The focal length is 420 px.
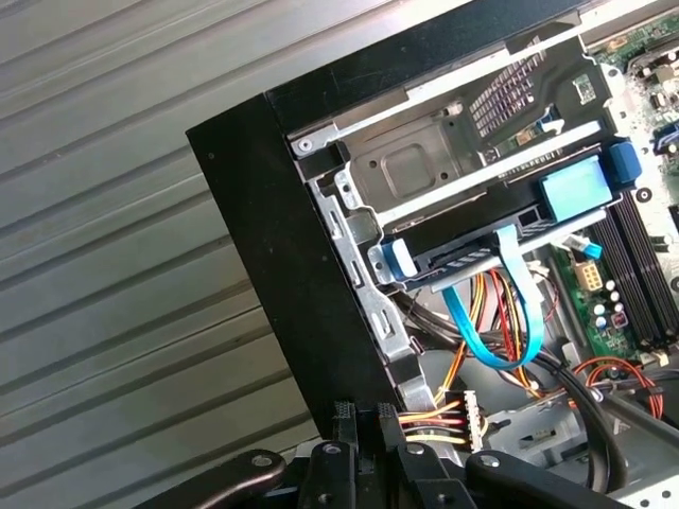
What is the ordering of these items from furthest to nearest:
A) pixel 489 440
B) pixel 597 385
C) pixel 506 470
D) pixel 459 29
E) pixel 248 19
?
pixel 248 19, pixel 597 385, pixel 489 440, pixel 459 29, pixel 506 470

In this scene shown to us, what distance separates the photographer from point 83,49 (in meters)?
0.335

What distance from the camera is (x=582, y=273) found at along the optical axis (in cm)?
31.0

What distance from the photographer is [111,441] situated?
1.140 feet

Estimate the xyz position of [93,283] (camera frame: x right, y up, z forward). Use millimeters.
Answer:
(-202, -19, 343)

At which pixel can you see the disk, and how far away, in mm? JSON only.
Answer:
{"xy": [477, 249], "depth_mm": 185}

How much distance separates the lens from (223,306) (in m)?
0.343

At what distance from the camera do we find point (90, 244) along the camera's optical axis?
341mm

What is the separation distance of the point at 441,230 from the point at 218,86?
245mm

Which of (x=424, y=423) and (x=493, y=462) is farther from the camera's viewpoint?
(x=424, y=423)

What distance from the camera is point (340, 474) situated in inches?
3.78

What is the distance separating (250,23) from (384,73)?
22.7 centimetres

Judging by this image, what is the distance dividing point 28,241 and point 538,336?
1.252 feet

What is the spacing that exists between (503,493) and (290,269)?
0.338 ft

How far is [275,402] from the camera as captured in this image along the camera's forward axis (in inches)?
13.60

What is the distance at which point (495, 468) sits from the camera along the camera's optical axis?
9.8 centimetres

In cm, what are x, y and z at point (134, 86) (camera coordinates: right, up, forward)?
(-16.6, 14.1, 33.6)

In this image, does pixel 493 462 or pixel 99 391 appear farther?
pixel 99 391
